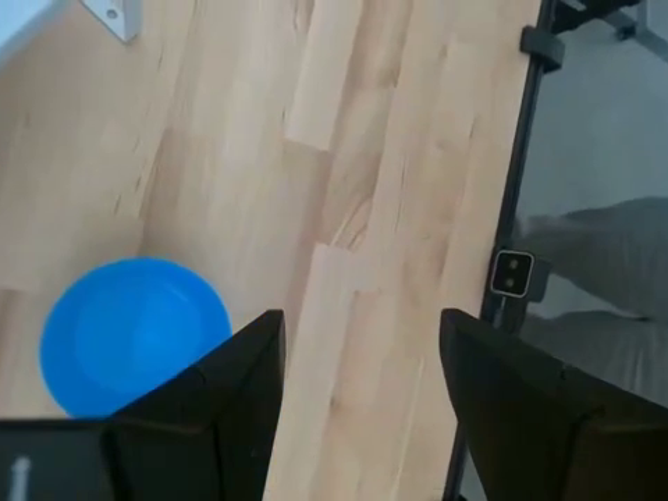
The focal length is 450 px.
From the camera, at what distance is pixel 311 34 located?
15.06 inches

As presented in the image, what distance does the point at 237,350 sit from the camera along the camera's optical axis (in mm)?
81

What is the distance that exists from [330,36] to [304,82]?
0.160 ft

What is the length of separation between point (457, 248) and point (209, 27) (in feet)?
0.982

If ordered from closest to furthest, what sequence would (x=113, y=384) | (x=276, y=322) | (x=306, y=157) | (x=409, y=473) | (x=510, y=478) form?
(x=510, y=478)
(x=276, y=322)
(x=113, y=384)
(x=306, y=157)
(x=409, y=473)

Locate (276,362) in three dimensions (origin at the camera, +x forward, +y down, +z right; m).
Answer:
(0.089, 0.022, -0.012)

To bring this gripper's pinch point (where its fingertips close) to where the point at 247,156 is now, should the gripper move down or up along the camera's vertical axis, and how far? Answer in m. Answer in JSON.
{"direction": "up", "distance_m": 0.096}

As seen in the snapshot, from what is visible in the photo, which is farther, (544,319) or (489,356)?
(544,319)

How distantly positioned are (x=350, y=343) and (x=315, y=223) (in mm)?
114

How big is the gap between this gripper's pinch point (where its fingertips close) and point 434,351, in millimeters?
363

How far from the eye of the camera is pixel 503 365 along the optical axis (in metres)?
0.077

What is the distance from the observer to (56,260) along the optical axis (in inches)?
12.31

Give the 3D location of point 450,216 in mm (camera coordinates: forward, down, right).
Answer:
(451, -34, 115)

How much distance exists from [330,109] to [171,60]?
0.437ft

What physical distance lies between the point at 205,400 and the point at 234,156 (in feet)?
1.050

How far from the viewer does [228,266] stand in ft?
1.191

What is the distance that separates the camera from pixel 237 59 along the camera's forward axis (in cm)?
35.8

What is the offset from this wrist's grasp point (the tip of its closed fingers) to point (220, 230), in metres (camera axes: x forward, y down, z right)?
(0.250, -0.036, -0.099)

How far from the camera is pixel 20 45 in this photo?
7.64 inches

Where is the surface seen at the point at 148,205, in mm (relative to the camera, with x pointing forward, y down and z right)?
(336, -34, -140)

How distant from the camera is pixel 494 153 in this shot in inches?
18.49

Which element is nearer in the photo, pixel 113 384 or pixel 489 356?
pixel 489 356

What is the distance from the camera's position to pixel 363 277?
41.4cm

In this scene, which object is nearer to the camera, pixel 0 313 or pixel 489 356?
pixel 489 356

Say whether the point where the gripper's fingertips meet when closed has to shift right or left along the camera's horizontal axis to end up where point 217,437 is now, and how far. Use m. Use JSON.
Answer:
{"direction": "left", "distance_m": 0.023}

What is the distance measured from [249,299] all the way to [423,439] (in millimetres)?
233

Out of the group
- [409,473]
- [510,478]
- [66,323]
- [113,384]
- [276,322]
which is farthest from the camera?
[409,473]
